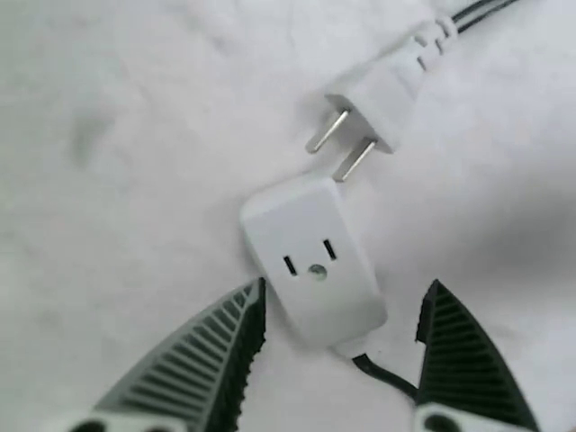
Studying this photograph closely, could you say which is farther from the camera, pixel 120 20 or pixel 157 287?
pixel 157 287

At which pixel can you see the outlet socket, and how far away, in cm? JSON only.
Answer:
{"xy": [310, 260], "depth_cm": 12.6}

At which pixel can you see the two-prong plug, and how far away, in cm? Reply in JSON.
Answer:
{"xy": [383, 94], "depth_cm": 10.8}

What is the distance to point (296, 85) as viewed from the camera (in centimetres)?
10.9

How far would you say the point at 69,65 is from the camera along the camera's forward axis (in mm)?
111

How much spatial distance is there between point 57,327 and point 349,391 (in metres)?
0.103

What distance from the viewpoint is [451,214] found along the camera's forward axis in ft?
0.395

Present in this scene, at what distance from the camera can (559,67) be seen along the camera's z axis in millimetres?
109

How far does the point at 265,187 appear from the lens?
0.394ft

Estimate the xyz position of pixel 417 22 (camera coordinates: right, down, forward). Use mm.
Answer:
(35, -49, 106)

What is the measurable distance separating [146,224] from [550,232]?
0.121 m

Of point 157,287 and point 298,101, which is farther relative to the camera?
point 157,287

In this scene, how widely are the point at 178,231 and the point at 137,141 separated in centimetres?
2.9

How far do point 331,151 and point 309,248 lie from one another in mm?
30

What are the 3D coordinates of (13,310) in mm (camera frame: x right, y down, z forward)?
(-89, 33, 137)

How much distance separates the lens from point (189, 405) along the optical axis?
8.3 cm

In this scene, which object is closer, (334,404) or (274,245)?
(274,245)

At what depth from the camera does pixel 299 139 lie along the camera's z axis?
11.4cm

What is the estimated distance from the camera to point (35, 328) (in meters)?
0.140
